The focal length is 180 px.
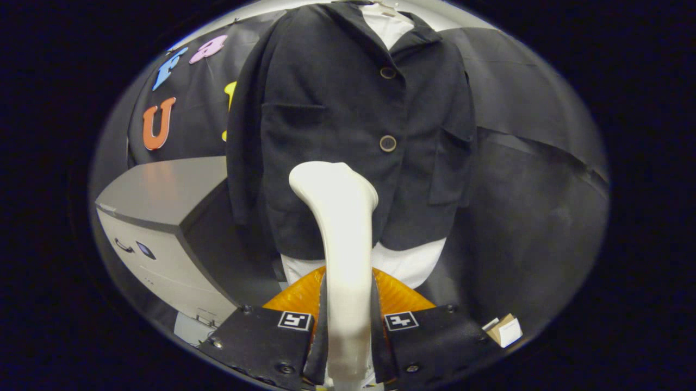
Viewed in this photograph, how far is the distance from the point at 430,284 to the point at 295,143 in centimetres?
84.6

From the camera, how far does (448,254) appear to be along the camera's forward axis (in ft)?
1.974

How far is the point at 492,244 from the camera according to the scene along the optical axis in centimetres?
41.8

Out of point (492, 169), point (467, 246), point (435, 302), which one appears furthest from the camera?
point (435, 302)

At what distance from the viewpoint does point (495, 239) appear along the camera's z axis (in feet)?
1.338

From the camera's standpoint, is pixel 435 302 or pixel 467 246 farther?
pixel 435 302

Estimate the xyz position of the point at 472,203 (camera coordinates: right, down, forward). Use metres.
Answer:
(0.412, 0.017, 0.504)

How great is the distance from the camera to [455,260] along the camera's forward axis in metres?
0.563

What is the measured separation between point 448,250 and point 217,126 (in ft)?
3.586

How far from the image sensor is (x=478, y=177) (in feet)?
1.545

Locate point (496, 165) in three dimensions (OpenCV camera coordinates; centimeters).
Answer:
(45.1, -12.1, 39.9)

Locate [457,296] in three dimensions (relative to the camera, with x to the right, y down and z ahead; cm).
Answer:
(43.9, 47.2, 51.8)

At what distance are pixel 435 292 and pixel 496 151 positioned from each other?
0.719m

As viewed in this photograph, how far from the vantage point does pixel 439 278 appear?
0.631 meters

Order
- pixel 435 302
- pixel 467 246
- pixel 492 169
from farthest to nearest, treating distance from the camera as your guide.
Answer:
pixel 435 302, pixel 467 246, pixel 492 169

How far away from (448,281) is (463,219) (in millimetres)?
317

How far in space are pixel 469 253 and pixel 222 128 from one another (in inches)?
42.88

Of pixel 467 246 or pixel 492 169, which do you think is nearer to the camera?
pixel 492 169

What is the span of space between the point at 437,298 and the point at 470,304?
0.625ft

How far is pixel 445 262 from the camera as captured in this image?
24.20 inches

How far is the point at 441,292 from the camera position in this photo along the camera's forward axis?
60.2cm

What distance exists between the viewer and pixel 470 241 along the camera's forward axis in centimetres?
50.7
